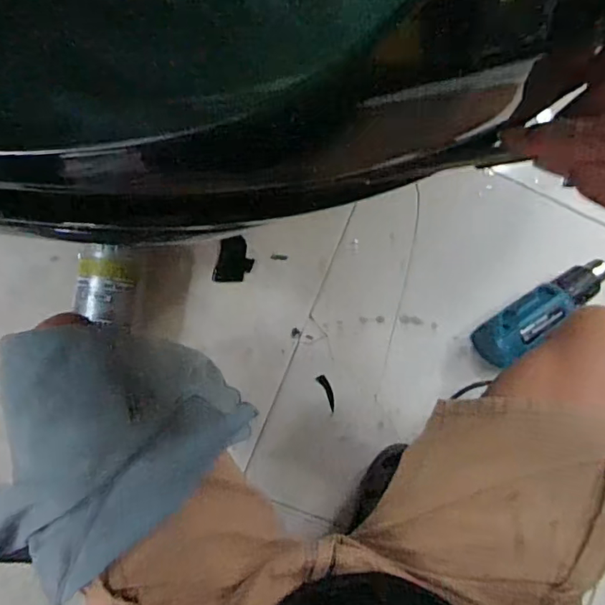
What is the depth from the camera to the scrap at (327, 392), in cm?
78.7
